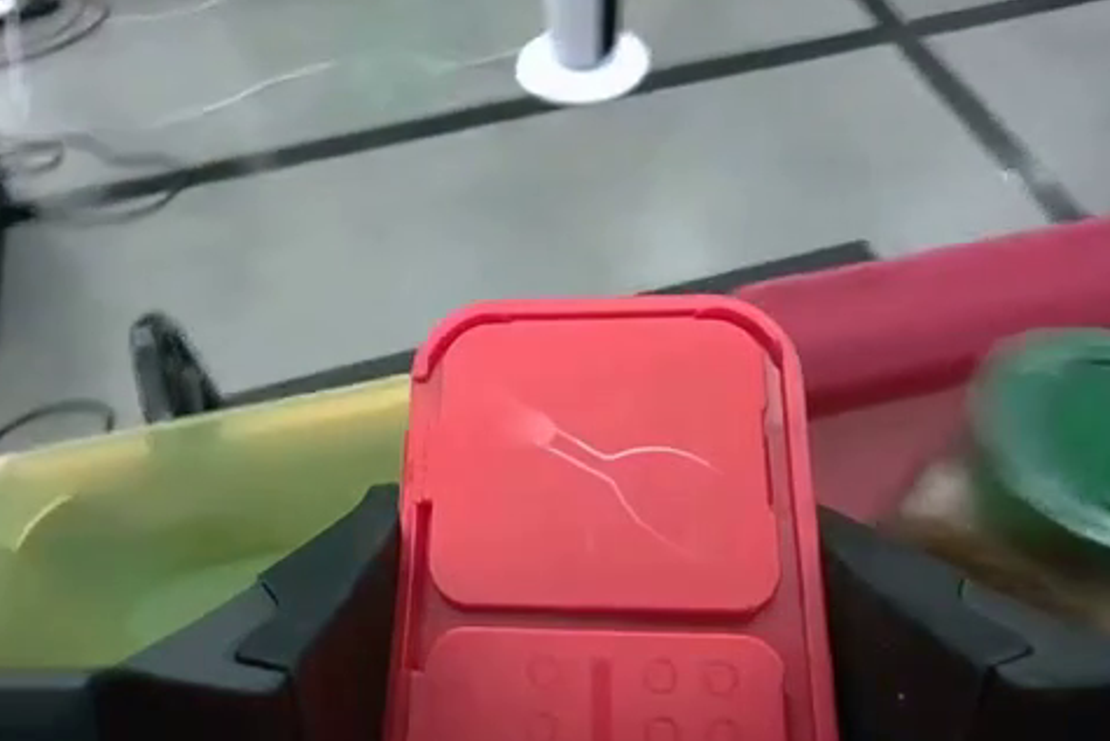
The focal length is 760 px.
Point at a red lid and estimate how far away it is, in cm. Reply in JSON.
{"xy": [613, 660], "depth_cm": 8.0}
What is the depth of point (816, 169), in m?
1.565
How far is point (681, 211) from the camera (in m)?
1.513
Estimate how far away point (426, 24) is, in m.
1.967
